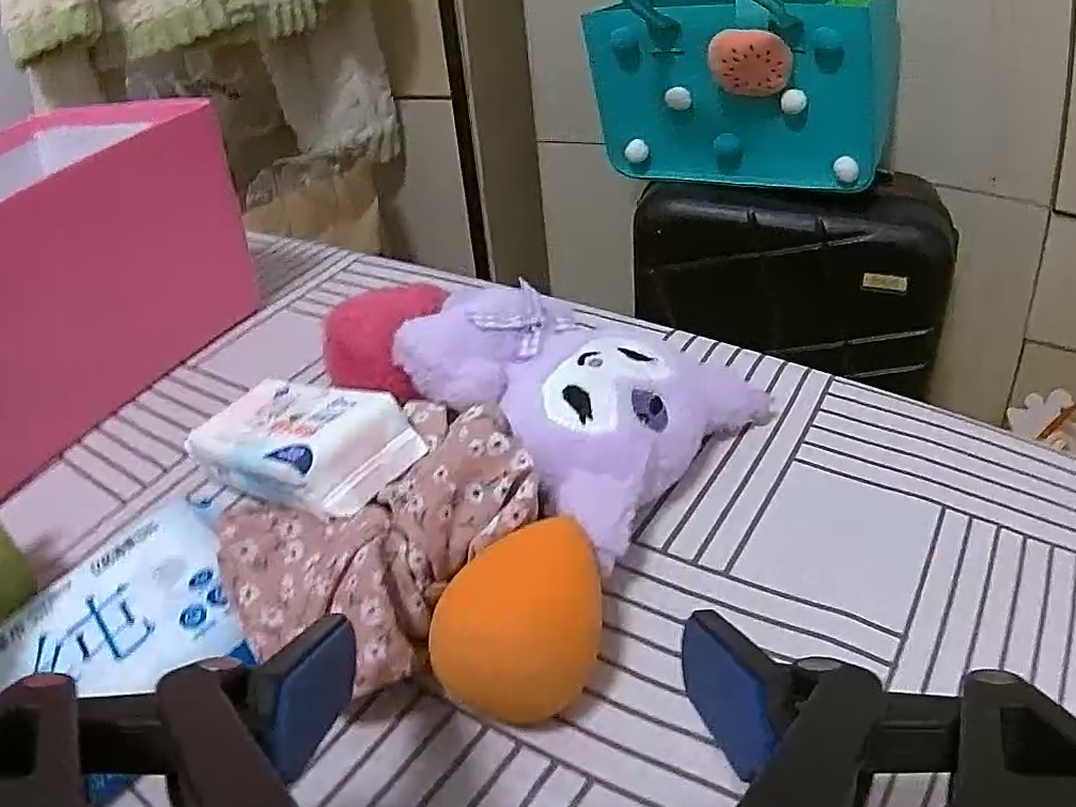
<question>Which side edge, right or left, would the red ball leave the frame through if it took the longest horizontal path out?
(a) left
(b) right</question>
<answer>(b)</answer>
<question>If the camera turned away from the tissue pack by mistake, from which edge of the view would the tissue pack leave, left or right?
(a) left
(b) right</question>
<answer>(a)</answer>
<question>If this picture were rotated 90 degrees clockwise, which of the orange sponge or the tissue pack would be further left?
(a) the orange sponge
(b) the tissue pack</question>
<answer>(a)</answer>
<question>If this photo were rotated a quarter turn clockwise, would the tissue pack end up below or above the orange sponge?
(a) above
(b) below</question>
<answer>(a)</answer>
